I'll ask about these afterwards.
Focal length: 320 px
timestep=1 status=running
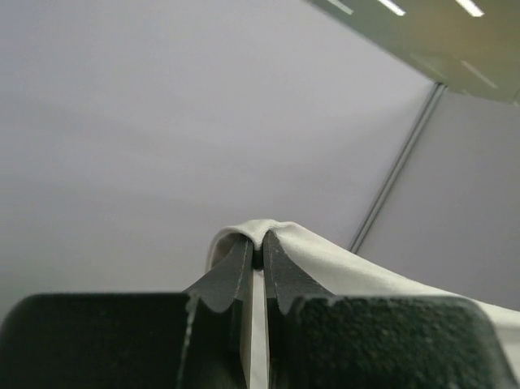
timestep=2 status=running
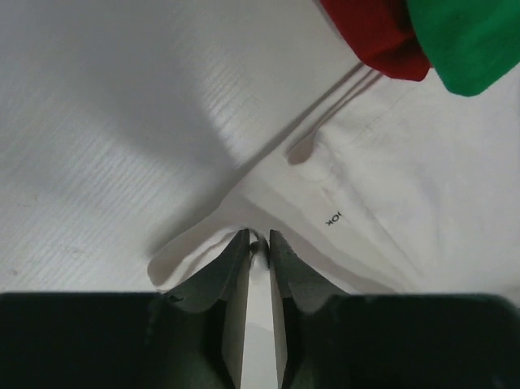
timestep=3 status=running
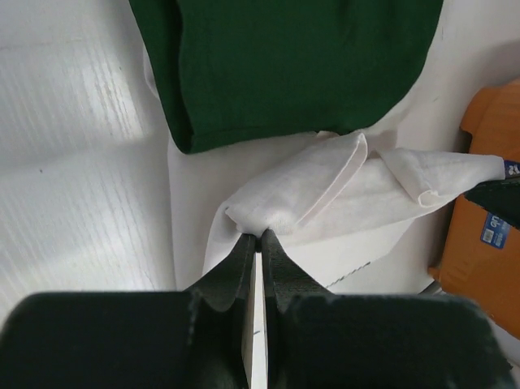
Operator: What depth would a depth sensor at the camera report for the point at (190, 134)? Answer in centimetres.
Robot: 18.8 centimetres.
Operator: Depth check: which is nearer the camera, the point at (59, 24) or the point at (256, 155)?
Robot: The point at (59, 24).
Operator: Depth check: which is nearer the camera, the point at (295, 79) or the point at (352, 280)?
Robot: The point at (295, 79).
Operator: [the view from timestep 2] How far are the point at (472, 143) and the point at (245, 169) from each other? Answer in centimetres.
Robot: 15.9 centimetres.
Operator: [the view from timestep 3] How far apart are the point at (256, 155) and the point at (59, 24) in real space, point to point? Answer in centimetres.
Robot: 13.2 centimetres.
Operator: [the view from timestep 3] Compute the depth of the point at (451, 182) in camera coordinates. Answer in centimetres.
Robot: 23.9 centimetres.
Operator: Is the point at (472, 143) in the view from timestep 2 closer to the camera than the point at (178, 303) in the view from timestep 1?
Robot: No.
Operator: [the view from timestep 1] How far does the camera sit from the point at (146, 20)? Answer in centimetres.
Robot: 56.3 centimetres.
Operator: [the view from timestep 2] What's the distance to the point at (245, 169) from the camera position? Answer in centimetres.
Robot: 16.3 centimetres.
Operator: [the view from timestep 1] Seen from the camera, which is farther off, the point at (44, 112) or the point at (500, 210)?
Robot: The point at (500, 210).
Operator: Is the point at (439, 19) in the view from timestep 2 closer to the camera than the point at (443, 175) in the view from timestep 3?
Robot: Yes.
